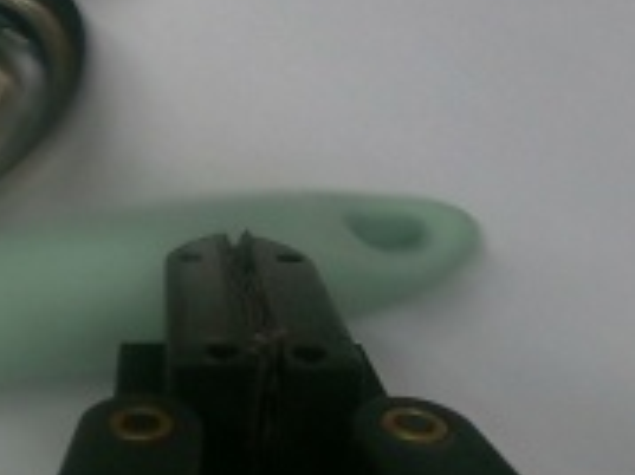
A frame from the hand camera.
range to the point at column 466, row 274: 14.5 cm
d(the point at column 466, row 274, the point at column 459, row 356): 1.6 cm
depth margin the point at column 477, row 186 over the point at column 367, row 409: 7.7 cm
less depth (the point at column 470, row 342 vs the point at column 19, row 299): the point at column 19, row 299
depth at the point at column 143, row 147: 14.3 cm
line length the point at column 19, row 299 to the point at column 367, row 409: 6.4 cm
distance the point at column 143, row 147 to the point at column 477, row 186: 6.3 cm
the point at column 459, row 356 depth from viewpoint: 13.8 cm
